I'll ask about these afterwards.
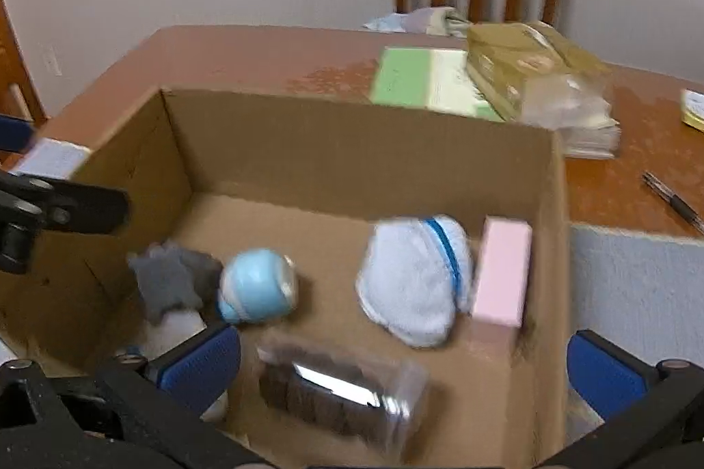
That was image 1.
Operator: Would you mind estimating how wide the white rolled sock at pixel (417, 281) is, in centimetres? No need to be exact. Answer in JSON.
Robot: {"answer_cm": 7}
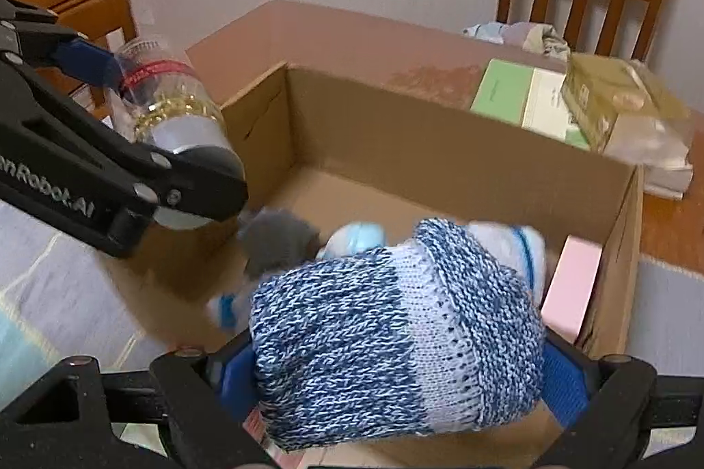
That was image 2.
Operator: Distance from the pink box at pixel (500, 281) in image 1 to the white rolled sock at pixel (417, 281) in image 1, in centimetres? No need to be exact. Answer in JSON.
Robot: {"answer_cm": 5}
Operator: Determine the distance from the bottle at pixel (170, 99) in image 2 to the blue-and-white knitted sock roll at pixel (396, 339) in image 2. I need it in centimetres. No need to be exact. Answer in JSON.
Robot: {"answer_cm": 13}
